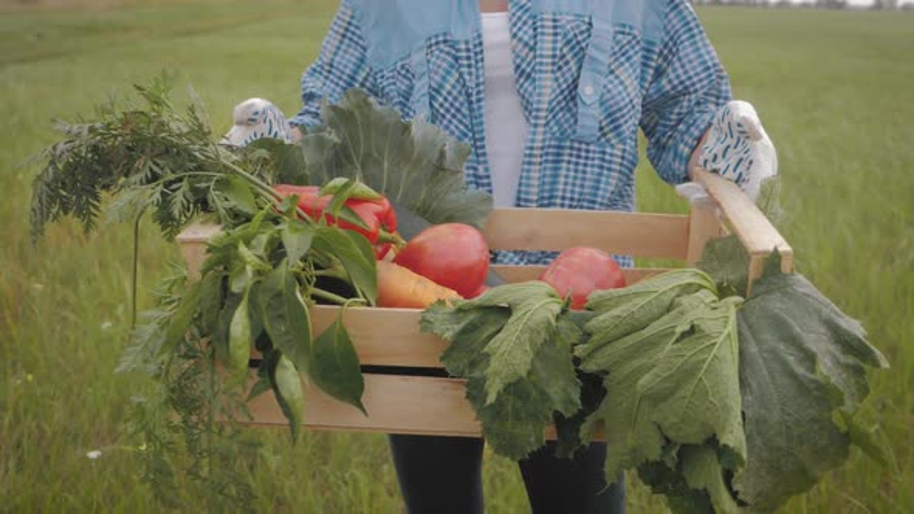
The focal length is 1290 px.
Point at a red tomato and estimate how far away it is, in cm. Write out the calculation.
Location: (448, 256)
Edges: (403, 246), (487, 265)
Apparent span = √((487 - 403)² + (265 - 246)²) = 86 px
Physical span ≈ 7.8 cm
Distance from the camera = focal length · physical span / apparent span = 1290 · 7.8 / 86 = 117.0 cm
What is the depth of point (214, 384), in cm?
103.2
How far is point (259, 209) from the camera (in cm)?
110.4
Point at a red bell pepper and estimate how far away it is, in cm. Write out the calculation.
Location: (361, 208)
Edges: (273, 186), (398, 237)
Apparent span = √((398 - 273)² + (237 - 186)²) = 135 px
Physical span ≈ 12.0 cm
Distance from the camera = focal length · physical span / apparent span = 1290 · 12.0 / 135 = 114.7 cm
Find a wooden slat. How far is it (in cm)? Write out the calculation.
Location: (388, 407)
Edges: (248, 407), (601, 429)
Apparent span = √((601 - 248)² + (429 - 407)²) = 354 px
Physical span ≈ 29.2 cm
Distance from the camera = focal length · physical span / apparent span = 1290 · 29.2 / 354 = 106.4 cm
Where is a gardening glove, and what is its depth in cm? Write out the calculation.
Location: (735, 152)
Edges: (707, 203), (755, 110)
Apparent span = √((755 - 707)² + (203 - 110)²) = 105 px
Physical span ≈ 10.4 cm
Distance from the camera = focal length · physical span / apparent span = 1290 · 10.4 / 105 = 127.8 cm
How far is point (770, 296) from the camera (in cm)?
100.7
